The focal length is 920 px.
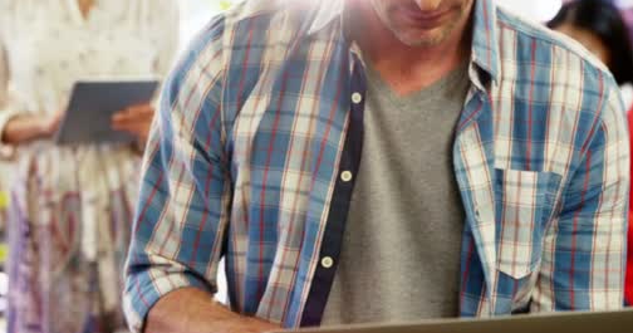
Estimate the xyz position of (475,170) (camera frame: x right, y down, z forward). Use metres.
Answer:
(0.20, 0.00, 1.16)

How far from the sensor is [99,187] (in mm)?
2434

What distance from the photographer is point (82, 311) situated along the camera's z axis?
2.47m

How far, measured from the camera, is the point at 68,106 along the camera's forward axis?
7.46ft

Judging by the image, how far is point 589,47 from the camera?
2465 millimetres

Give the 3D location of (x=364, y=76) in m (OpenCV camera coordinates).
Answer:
(0.06, -0.11, 1.17)

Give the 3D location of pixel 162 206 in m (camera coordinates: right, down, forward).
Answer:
(-0.20, 0.05, 1.20)

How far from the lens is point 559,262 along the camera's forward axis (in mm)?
1205

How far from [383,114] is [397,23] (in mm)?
128

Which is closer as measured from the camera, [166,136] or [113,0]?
[166,136]

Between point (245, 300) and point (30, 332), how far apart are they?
1.49 metres

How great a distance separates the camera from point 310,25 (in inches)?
47.6

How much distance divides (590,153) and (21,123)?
1.67 meters

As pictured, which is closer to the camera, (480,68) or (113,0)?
(480,68)

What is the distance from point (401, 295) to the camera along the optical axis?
46.2 inches

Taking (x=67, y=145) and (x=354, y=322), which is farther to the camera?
(x=67, y=145)

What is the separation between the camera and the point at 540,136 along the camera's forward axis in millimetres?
1176

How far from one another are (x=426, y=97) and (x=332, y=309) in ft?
0.97

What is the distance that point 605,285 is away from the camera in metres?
1.21

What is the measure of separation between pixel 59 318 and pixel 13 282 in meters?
0.18
